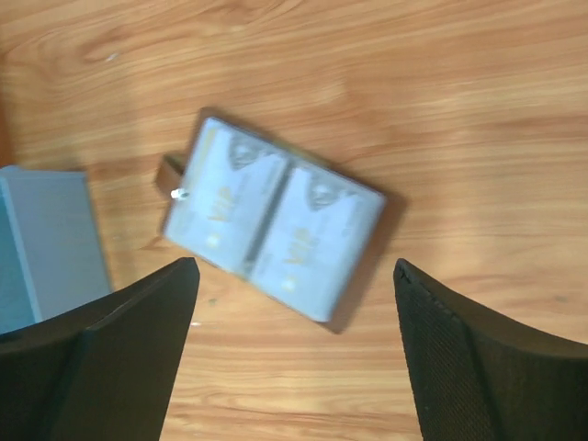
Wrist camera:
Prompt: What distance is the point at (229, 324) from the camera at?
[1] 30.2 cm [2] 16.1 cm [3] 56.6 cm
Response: 1

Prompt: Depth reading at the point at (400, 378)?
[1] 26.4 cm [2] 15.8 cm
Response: 1

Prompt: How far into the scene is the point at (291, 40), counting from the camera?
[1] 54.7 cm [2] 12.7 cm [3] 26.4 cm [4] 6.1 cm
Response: 3

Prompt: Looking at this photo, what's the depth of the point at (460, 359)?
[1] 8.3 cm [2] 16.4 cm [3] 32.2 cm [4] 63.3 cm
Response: 1

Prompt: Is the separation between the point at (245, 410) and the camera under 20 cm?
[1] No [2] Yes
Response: 1

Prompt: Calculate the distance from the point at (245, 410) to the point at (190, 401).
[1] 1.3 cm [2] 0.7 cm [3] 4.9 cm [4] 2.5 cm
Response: 3

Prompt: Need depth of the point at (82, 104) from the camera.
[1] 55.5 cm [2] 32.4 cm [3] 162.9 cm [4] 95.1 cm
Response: 2

